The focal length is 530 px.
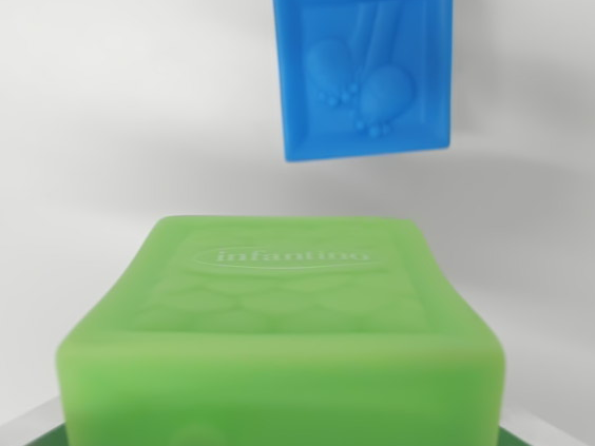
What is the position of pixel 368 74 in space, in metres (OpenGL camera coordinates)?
(0.022, 0.047, -0.168)

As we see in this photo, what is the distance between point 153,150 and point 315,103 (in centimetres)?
8.4

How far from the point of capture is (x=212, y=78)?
0.21 m

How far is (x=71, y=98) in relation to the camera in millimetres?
216

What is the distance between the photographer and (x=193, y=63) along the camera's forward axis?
213 mm

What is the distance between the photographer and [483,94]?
0.708 ft

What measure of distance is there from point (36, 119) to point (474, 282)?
0.20m

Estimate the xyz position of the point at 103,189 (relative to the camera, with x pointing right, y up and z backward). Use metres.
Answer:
(-0.082, 0.014, -0.227)

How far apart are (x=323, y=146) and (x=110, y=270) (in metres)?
0.12

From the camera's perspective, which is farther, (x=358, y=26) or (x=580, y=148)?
(x=580, y=148)

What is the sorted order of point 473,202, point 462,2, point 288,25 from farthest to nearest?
point 473,202, point 462,2, point 288,25

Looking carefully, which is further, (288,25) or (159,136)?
(159,136)

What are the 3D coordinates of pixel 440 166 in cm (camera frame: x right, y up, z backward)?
(6.0, 2.4, -22.4)

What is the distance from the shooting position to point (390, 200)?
22.9 cm

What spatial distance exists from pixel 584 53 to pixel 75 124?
206 millimetres

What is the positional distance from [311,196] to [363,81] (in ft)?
0.23

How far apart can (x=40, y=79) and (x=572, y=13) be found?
21.0 centimetres

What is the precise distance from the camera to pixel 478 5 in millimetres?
206

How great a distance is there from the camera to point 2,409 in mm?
257

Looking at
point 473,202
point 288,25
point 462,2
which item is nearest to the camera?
point 288,25

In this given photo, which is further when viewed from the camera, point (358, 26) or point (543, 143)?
point (543, 143)

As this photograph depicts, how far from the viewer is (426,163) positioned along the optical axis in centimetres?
22.4

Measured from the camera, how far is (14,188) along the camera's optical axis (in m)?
0.23
